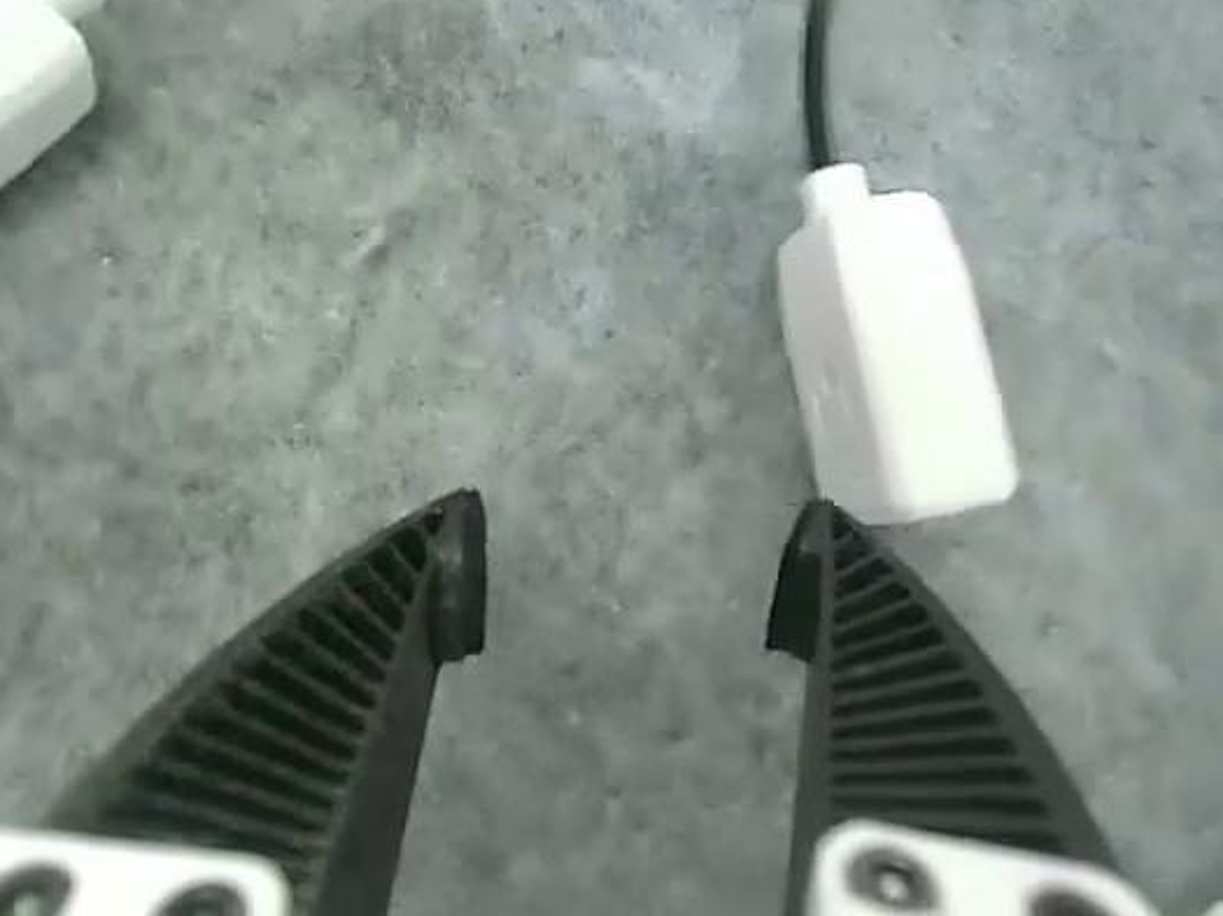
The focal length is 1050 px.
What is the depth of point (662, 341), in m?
0.175
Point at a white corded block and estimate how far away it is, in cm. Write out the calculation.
Location: (888, 350)
Edges: (849, 167), (926, 515)
Size in the image = sqrt((926 - 849)^2 + (515 - 167)^2) = 356 px
Physical size ≈ 5.7 cm
Depth = focal length * physical size / size in the image = 1050 * 5.7 / 356 = 16.8 cm
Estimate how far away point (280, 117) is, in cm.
15.9
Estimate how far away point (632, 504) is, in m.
0.169
